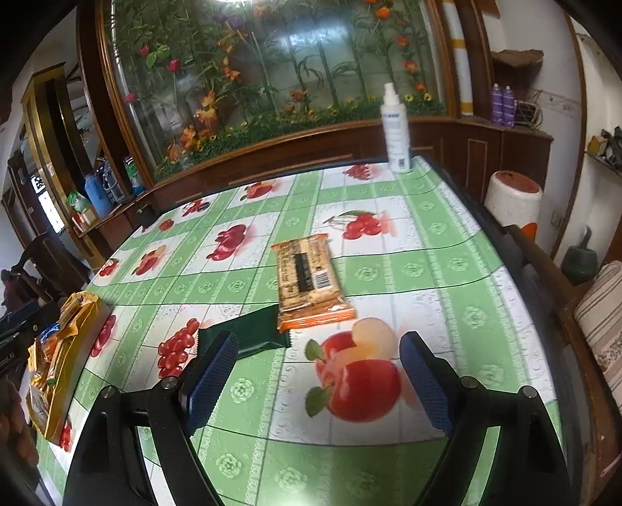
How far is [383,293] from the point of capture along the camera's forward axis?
222 millimetres

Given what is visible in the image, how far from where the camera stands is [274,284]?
0.266m

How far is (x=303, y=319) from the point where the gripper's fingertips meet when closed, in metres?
0.081

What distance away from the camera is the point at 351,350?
0.186m

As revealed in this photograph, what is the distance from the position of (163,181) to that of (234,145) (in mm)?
540

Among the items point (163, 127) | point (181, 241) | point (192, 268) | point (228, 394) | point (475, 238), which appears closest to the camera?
point (228, 394)

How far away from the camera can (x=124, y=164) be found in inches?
42.22

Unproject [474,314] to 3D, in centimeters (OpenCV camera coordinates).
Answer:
(13.9, 4.1, 17.6)

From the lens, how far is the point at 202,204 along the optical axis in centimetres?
52.6

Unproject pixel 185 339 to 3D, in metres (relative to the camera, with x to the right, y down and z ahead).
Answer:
(-0.147, 0.080, 0.228)

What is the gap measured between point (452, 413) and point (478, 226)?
0.241 m

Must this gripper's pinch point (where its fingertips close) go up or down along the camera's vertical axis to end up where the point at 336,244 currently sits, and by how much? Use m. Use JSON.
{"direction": "up", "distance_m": 0.066}

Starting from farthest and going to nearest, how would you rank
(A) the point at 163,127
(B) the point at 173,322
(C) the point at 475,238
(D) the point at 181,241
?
(A) the point at 163,127 > (D) the point at 181,241 > (B) the point at 173,322 > (C) the point at 475,238

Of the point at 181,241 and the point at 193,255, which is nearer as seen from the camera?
the point at 193,255

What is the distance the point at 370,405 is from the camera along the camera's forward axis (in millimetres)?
147

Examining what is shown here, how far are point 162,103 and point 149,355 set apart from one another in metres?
1.427

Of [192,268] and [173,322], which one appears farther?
[192,268]

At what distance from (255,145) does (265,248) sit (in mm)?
979

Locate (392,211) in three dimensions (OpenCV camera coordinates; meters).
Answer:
(0.106, -0.080, 0.323)

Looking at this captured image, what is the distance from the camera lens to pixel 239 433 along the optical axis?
5.81 inches

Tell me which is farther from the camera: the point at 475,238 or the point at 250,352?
the point at 475,238

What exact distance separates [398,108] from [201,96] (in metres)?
1.128

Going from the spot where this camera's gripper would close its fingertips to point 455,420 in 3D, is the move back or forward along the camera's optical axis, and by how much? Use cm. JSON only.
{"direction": "back", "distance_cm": 7.5}

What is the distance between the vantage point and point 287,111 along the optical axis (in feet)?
3.298

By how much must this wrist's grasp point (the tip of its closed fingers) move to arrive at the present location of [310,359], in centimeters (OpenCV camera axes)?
(-0.7, 3.9, 5.8)

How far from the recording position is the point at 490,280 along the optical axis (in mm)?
189

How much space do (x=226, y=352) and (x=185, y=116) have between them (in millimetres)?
1410
